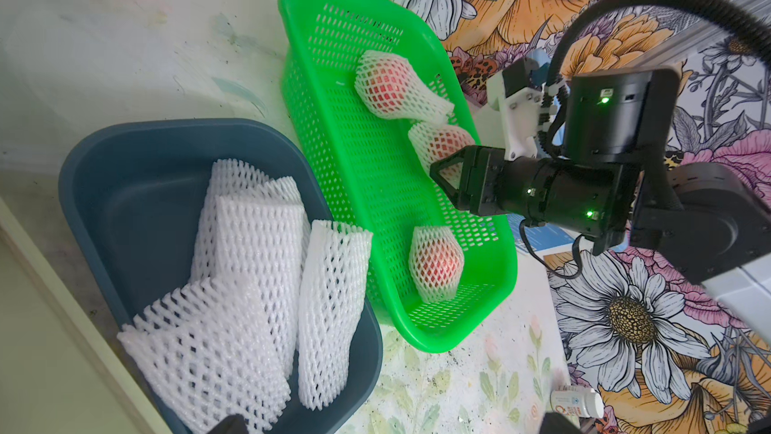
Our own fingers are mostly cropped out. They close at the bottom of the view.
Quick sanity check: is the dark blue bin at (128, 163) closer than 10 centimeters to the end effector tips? Nope.
